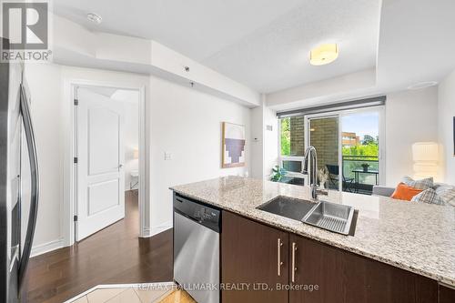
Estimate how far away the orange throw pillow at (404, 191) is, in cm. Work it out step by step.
Edge pixels: (397, 184), (420, 192)
Physical span ≈ 29.1 cm
Apparent span = √((420 - 397)² + (192 - 184)²) = 24 px
Focal length ≈ 180 px
Depth = focal length × physical span / apparent span = 180 × 29.1 / 24 = 218.2 cm
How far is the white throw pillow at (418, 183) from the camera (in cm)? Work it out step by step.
Edge pixels: (402, 181), (434, 183)
Physical span ≈ 39.2 cm
Apparent span = √((434 - 402)² + (183 - 181)²) = 32 px
Depth = focal length × physical span / apparent span = 180 × 39.2 / 32 = 220.5 cm
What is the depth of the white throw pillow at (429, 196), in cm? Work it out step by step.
Edge pixels: (412, 198), (443, 202)
Physical span ≈ 28.8 cm
Apparent span = √((443 - 412)² + (202 - 198)²) = 31 px
Depth = focal length × physical span / apparent span = 180 × 28.8 / 31 = 167.2 cm
